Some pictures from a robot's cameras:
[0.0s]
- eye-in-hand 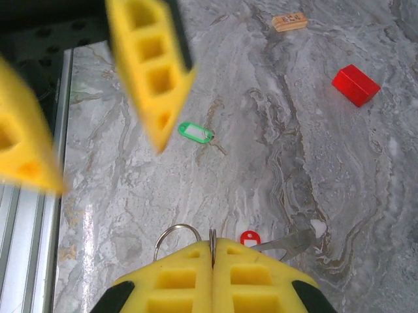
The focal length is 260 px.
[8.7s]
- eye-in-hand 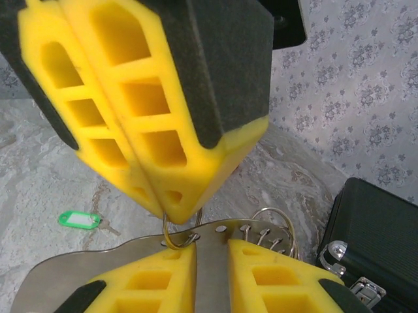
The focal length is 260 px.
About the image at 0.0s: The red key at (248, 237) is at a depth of 11 inches.
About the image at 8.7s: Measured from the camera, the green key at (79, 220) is 12 inches away.
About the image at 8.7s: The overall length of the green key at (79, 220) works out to 2 inches.
